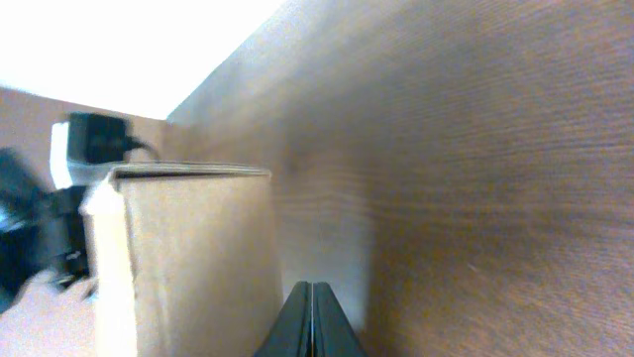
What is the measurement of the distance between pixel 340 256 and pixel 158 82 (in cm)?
63.0

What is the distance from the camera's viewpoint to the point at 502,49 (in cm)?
16.1

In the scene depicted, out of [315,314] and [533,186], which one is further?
[533,186]

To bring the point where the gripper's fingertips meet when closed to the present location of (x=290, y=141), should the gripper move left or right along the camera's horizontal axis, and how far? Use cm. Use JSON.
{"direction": "left", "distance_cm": 2.3}

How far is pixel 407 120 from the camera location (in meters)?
0.204

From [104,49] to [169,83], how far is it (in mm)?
140

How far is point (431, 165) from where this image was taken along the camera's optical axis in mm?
187

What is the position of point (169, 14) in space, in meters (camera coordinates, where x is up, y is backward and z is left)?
(0.231, -0.452, 0.205)

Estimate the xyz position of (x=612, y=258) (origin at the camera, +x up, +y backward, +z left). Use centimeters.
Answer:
(-3.1, -12.0, -11.3)

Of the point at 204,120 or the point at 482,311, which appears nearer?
the point at 482,311

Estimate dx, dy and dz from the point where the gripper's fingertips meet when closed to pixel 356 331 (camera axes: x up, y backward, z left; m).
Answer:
(-0.073, -0.128, -0.030)

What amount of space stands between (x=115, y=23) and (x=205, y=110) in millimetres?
182

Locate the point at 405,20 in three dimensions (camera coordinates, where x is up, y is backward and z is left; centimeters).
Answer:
(10.5, -21.3, -6.1)

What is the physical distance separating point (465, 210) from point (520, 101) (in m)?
0.059

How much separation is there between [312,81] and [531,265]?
0.223 meters

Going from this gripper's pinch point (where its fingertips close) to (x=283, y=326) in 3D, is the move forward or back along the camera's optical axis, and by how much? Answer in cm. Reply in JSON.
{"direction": "back", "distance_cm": 2.9}

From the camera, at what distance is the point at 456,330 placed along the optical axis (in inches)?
6.54

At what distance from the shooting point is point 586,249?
12.7 cm

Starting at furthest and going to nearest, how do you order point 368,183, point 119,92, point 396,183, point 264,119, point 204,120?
point 119,92 > point 204,120 > point 264,119 > point 368,183 > point 396,183

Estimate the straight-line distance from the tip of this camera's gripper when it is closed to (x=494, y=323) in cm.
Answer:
10.9

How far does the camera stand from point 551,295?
0.135m

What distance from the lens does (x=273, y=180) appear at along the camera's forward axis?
33.7 centimetres

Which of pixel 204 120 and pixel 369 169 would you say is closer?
pixel 369 169

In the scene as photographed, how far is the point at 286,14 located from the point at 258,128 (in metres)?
0.129

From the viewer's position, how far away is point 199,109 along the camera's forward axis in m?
0.589

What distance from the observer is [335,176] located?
10.13 inches

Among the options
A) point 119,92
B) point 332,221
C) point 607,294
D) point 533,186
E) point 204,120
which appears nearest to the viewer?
point 607,294
